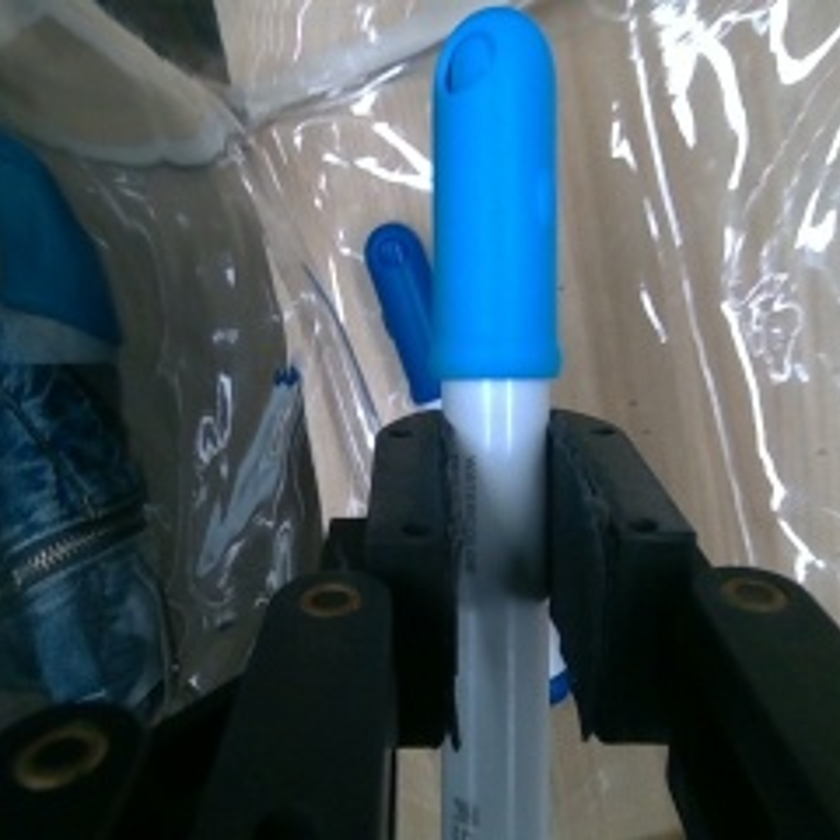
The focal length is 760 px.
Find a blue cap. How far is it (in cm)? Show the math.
Pixel: (495, 68)
Edge pixels: (435, 194), (554, 194)
Span in the image = 554 - 435 = 119 px
Physical span: about 1.7 cm
Depth = focal length * physical span / span in the image = 760 * 1.7 / 119 = 10.9 cm
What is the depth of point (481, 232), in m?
0.106
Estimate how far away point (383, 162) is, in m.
0.204
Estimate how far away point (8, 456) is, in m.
0.254
